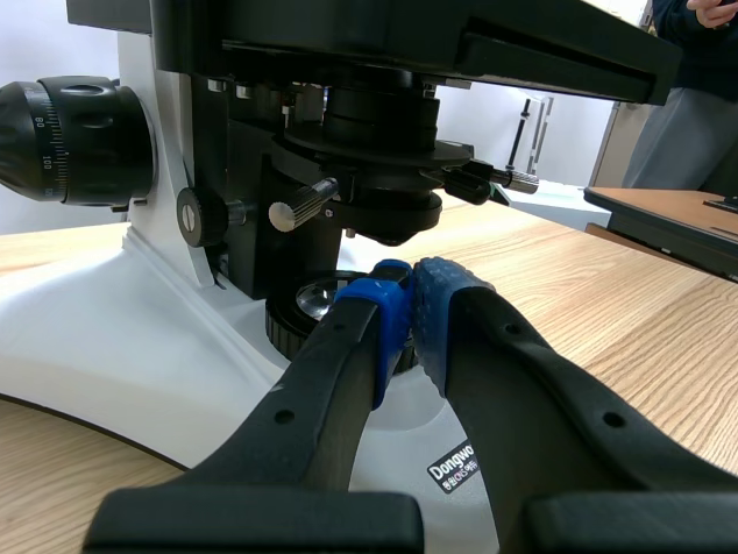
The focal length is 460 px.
> Pick the nearer of the lamp lens at 319,298 and the point at 250,427.
The nearer one is the point at 250,427.
> How much farther from the viewer is the point at 654,326 than the point at 126,412 in centimeters?
Looks like 21.6 centimetres.
> Okay, how far behind the point at 472,501 does the point at 701,153 sit in centimeters?
Estimated 101.6 centimetres.
> Tell me the distance between the point at 701,153 and the point at 394,158. Measure in centimeters.
Somewhere around 135.0 centimetres.
